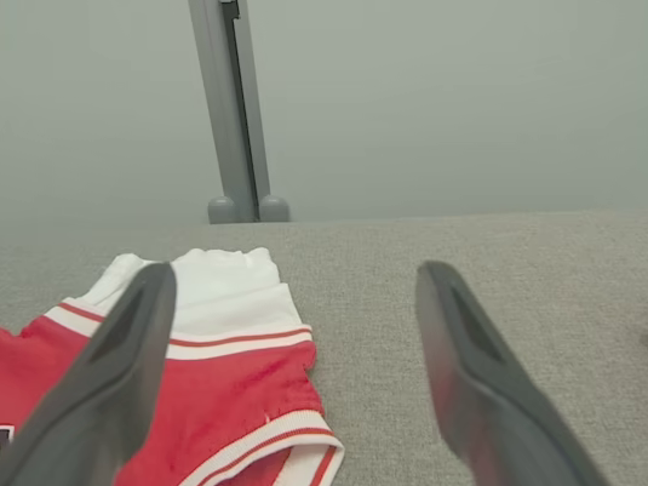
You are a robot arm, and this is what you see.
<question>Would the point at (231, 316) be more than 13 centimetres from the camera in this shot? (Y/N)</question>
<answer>Y</answer>
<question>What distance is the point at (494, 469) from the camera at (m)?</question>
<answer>0.074</answer>
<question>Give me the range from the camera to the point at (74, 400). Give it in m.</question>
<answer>0.077</answer>
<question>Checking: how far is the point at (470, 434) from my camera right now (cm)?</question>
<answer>8.2</answer>
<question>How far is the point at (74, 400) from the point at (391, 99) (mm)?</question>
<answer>686</answer>
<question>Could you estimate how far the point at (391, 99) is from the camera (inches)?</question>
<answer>28.6</answer>
